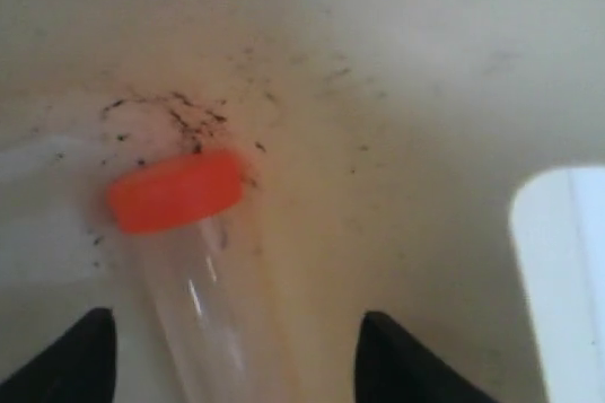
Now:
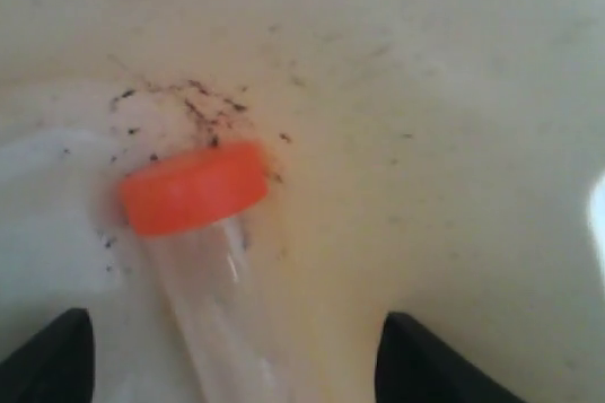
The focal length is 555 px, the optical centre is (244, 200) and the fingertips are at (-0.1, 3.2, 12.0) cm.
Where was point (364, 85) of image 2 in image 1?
[325, 104]
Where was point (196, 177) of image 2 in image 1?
[179, 181]
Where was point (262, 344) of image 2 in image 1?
[236, 338]
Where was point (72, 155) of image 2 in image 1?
[65, 159]
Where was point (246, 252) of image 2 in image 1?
[223, 250]
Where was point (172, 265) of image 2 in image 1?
[154, 262]
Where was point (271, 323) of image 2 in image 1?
[244, 317]
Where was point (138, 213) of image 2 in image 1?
[124, 214]
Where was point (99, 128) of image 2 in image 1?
[91, 134]
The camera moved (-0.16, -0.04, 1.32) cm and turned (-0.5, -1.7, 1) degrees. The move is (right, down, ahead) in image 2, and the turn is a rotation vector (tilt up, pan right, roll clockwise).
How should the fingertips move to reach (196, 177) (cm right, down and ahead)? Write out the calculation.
Match in image 1: (179, 181)
Lens distortion: small
Corrected for the turn = (179, 181) rotated by (0.5, 1.7, -1) degrees = (195, 177)
Shift in x = 195 - 196 = -1 px, too small to triangulate
Estimated depth ≈ 12.0 cm
Right of the camera = (x - centre x) · depth / focal length = (196 - 244) · 12.0 / 555 = -1.0 cm
Down from the camera = (y - centre y) · depth / focal length = (177 - 200) · 12.0 / 555 = -0.5 cm
Offset = (right, down, depth) - fingertips = (-1.0, -0.5, 12.0) - (-0.1, 3.2, 12.0) = (-0.9, -3.7, 0.0) cm
If I closed now, would that point be between the fingertips? no
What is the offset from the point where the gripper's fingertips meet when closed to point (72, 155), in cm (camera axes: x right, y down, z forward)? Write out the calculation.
Match in image 1: (65, 159)
Lens distortion: small
Corrected for the turn = (65, 159) rotated by (0.5, 1.7, -1) degrees = (82, 157)
Shift in x = 82 - 72 = 10 px
Pixels from centre = 82 - 244 = -162 px
Depth = (focal length · move right - pixels from centre · move ahead) / shift = (555 · (-0.16) - (-162) · 1.32) / 10 = (-88.8 - (-213.84)) / 10 = 125.04 / 10 = 12.5 cm
Right of the camera = (x - centre x) · depth / focal length = (72 - 244) · 12.5 / 555 = -3.9 cm
Down from the camera = (y - centre y) · depth / focal length = (155 - 200) · 12.5 / 555 = -1.0 cm
Offset = (right, down, depth) - fingertips = (-3.9, -1.0, 12.5) - (-0.1, 3.2, 12.0) = (-3.8, -4.2, 0.5) cm
If I closed now, would that point be between the fingertips? no
